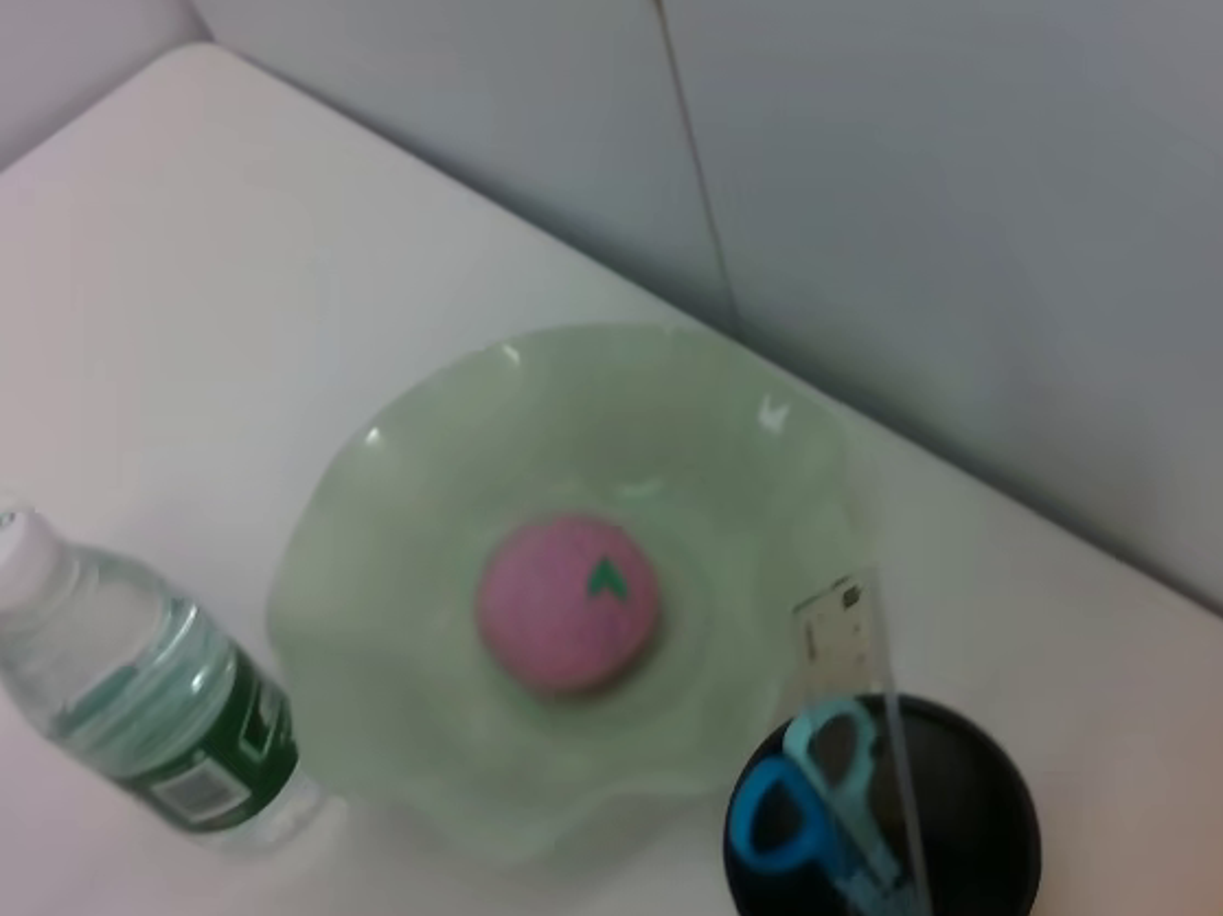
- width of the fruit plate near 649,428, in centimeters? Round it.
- Best guess: 20 centimeters.
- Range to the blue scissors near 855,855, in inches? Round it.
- That's 15 inches.
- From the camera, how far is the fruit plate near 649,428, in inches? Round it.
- The fruit plate near 649,428 sits about 21 inches away.
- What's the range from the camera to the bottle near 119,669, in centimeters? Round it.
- That's 40 centimeters.
